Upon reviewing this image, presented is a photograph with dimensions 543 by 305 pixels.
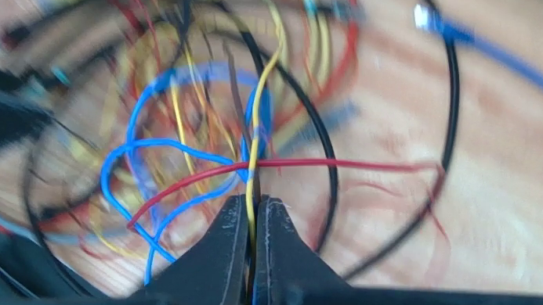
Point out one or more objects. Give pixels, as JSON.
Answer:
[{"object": "thin yellow wire", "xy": [254, 146]}]

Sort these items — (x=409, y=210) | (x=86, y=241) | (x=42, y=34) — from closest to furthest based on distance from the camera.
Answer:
(x=409, y=210), (x=86, y=241), (x=42, y=34)

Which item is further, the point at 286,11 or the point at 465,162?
the point at 286,11

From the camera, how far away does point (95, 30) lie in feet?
1.357

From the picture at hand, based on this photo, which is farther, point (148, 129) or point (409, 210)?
point (148, 129)

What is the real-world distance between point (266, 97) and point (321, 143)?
0.177 ft

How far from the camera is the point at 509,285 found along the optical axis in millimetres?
334

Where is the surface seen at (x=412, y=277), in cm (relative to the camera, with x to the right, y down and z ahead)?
(9.4, 8.4, 34.3)

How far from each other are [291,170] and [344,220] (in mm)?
52

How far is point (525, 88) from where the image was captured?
1.172ft

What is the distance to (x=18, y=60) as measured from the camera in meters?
0.416

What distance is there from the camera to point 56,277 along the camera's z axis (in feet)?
1.238

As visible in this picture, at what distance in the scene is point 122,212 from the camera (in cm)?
37.6

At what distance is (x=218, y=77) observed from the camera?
15.24 inches

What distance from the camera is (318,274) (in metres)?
0.088

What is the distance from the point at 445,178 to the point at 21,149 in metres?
0.326

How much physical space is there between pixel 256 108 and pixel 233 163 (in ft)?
0.143

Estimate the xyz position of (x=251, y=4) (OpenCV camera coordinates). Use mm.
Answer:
(-16, -117, 396)
